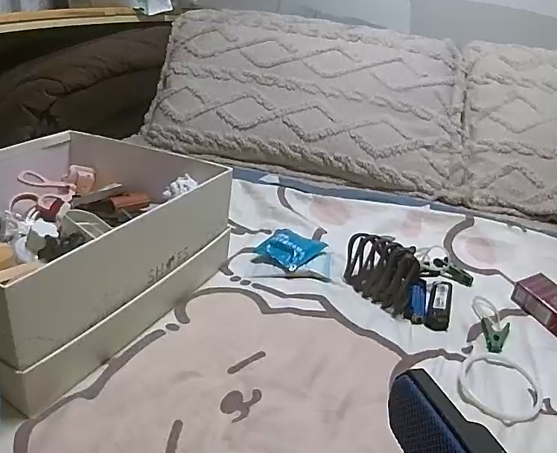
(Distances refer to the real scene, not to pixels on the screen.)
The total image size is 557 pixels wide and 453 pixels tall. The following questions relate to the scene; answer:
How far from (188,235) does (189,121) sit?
1.743 ft

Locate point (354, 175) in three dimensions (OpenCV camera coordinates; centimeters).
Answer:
(14.0, -9.3, 83.9)

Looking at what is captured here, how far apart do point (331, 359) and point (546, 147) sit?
2.202 feet

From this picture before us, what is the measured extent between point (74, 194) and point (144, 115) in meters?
0.488

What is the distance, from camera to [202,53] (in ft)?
3.095

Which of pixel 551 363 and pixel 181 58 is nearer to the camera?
pixel 551 363

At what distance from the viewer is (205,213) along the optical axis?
1.517 feet

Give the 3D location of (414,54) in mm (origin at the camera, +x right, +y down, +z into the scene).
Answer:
(294, -355, 888)

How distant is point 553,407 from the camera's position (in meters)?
0.315

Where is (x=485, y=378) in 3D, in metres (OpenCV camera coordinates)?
(0.182, 0.125, 0.351)

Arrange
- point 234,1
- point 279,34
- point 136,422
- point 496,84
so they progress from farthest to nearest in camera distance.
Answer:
point 234,1, point 279,34, point 496,84, point 136,422

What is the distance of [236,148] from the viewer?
889mm

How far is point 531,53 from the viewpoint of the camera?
0.834 metres

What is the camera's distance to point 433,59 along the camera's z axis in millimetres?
885

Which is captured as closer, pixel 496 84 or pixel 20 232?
pixel 20 232

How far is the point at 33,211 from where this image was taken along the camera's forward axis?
467 mm

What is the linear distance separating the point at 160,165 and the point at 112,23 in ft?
2.062

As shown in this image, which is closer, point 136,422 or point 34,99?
point 136,422

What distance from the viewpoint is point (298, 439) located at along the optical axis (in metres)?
0.293

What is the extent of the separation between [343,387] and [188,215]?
21.2cm

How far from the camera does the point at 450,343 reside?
39.9cm

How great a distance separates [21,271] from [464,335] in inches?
15.95

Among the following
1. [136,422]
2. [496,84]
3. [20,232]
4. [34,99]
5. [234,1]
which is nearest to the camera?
[136,422]
